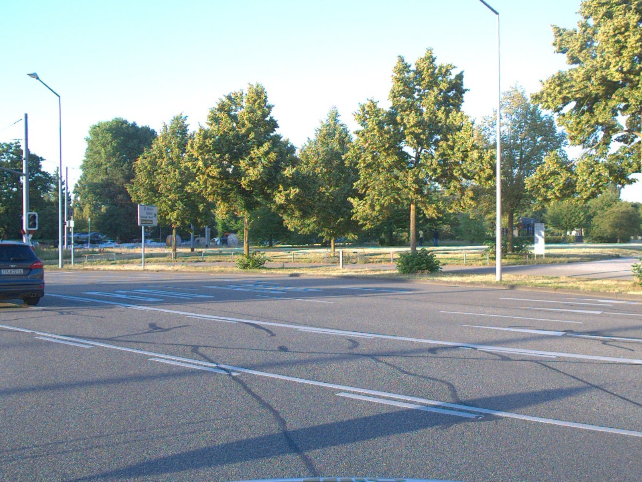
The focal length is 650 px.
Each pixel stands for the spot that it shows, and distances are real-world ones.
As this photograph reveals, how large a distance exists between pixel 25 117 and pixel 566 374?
37.1 metres

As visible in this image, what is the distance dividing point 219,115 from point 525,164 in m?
15.9

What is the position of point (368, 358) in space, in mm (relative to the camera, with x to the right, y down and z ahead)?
(615, 1458, 8476)

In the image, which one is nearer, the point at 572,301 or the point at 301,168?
the point at 572,301

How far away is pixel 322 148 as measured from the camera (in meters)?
40.9

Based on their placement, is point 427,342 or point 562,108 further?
point 562,108

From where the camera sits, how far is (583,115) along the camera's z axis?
21.3m

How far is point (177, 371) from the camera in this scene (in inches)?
292

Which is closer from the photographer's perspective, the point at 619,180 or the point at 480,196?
the point at 619,180

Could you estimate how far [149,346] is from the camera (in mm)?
9216

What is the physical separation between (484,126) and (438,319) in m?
24.7

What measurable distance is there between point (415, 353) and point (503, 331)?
9.78 feet

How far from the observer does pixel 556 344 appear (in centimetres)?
980

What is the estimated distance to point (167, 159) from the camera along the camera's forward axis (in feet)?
145

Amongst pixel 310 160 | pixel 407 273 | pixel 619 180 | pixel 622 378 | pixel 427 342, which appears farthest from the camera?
pixel 310 160

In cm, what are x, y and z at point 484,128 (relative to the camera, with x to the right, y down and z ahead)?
(905, -590, 3569)

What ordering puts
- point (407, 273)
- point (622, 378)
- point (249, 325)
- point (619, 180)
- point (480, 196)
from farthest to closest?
1. point (480, 196)
2. point (407, 273)
3. point (619, 180)
4. point (249, 325)
5. point (622, 378)

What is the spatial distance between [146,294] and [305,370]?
12.2m

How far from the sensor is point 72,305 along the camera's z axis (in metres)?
15.3

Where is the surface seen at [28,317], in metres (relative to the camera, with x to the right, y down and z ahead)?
(-5.78, 1.44, 12.78)

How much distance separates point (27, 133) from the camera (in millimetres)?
37747

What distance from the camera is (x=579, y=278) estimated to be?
24.5m

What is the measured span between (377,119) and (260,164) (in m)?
8.96
